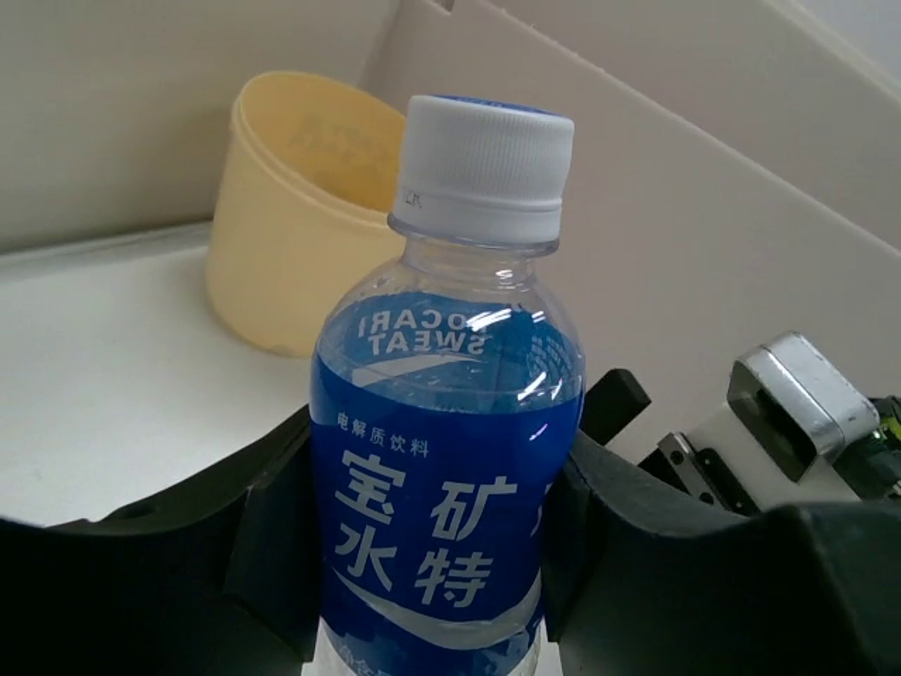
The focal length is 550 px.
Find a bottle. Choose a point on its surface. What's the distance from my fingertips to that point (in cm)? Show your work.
Where the fingertips would meet: pixel (432, 406), depth ≈ 14.9 cm
Bottle: pixel (448, 387), depth ≈ 8.9 cm
Forward = object depth − fingertip depth = 8.9 − 14.9 = -6.0 cm
Right of the fingertips ≈ 0.5 cm
Down from the fingertips ≈ -0.9 cm
Total distance = √(forward² + right² + down²) = √((-6.0)² + 0.5² + (-0.9)²) = 6.1 cm
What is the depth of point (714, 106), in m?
0.63
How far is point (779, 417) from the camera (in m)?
0.20
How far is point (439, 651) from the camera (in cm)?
10.2
